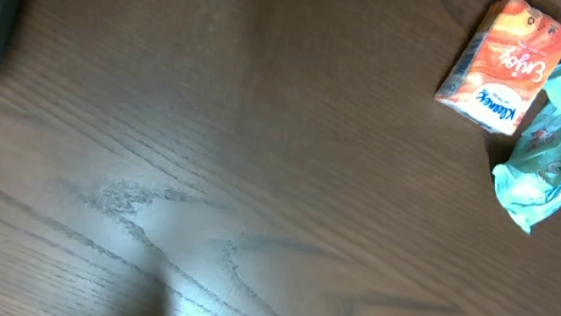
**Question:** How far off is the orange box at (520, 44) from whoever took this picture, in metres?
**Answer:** Roughly 0.252 metres.

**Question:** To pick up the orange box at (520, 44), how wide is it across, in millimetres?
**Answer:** Close to 54 millimetres.

